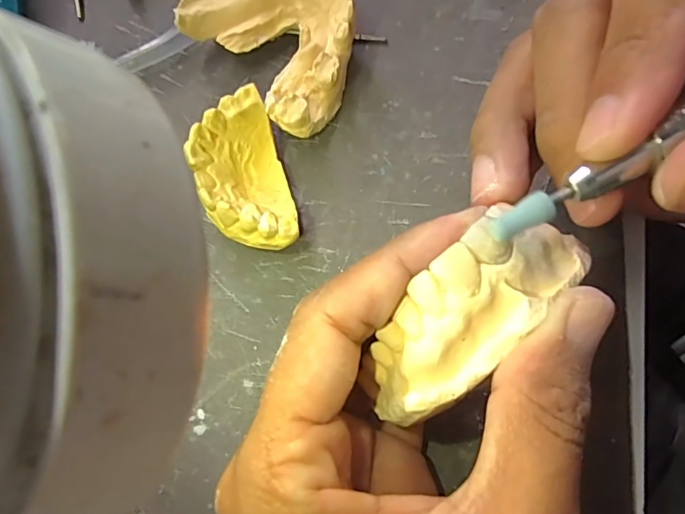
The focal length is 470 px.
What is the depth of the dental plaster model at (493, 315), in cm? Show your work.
Opposite edges: (556, 227), (375, 414)
True size ≈ 5.9 cm
Size in pixels = √((556 − 375)² + (414 − 227)²) = 260 px
Distance from the camera = focal length × true size ÷ size in pixels = 470 × 5.9 ÷ 260 = 10.7 cm
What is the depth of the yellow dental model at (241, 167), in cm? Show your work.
Opposite edges: (226, 95), (277, 251)
True size ≈ 5.9 cm
Size in pixels = √((277 − 226)² + (251 − 95)²) = 164 px
Distance from the camera = focal length × true size ÷ size in pixels = 470 × 5.9 ÷ 164 = 16.9 cm
